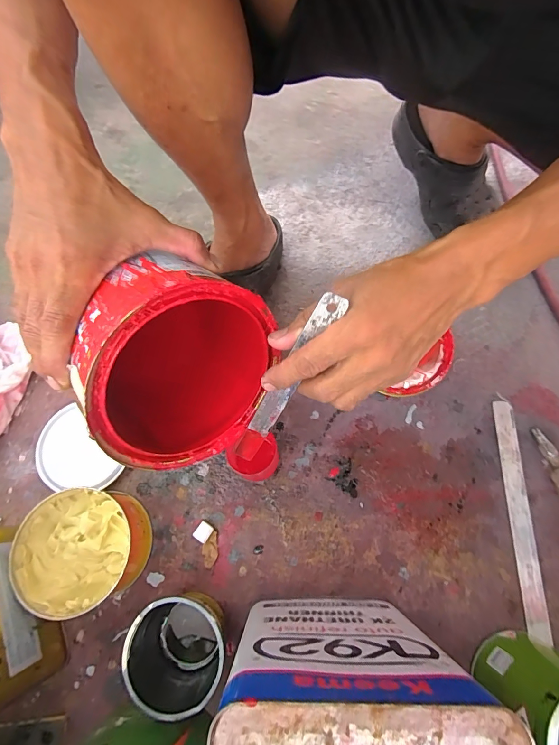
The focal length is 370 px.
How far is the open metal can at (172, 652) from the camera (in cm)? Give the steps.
Endpoints: (170, 596), (170, 723)
Physical size ≈ 13.1 cm
Apparent size = 723 − 596 = 127 px
Distance from the camera = focal length × physical size ÷ apparent size = 370 × 13.1 ÷ 127 = 38.2 cm
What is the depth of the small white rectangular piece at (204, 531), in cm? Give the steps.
Endpoints: (209, 524), (197, 541)
Physical size ≈ 2.6 cm
Apparent size = √((209 − 197)² + (541 − 524)²) = 21 px
Distance from the camera = focal length × physical size ÷ apparent size = 370 × 2.6 ÷ 21 = 45.8 cm
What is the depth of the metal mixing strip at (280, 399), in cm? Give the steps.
Endpoints: (339, 296), (237, 456)
Physical size ≈ 16.1 cm
Apparent size = √((339 − 237)² + (456 − 296)²) = 190 px
Distance from the camera = focal length × physical size ÷ apparent size = 370 × 16.1 ÷ 190 = 31.4 cm
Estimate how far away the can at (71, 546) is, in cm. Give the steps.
Endpoints: (9, 552), (150, 552)
Physical size ≈ 16.2 cm
Apparent size = 150 − 9 = 141 px
Distance from the camera = focal length × physical size ÷ apparent size = 370 × 16.2 ÷ 141 = 42.5 cm
